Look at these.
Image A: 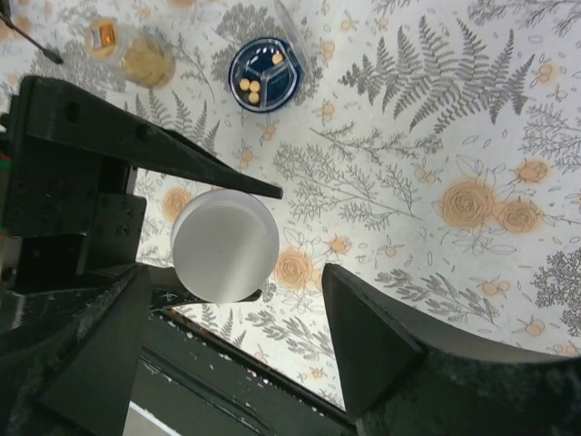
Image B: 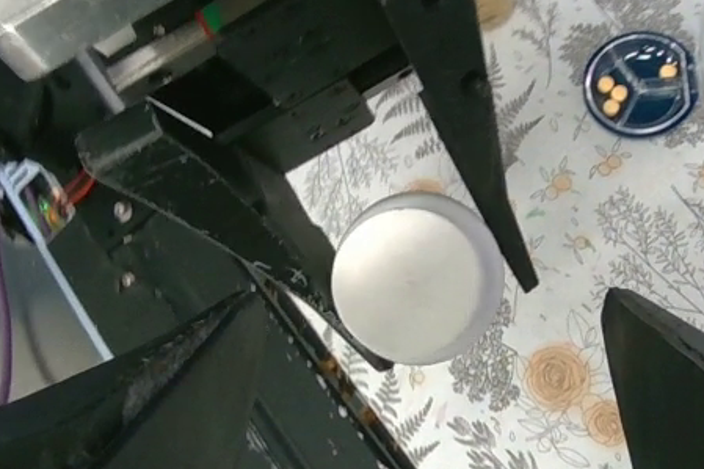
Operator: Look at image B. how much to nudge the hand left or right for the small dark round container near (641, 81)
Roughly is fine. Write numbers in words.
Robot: Fourteen centimetres to the right
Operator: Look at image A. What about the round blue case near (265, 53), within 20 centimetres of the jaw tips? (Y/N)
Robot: N
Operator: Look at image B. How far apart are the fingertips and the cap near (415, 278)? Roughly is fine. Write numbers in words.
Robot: Two centimetres
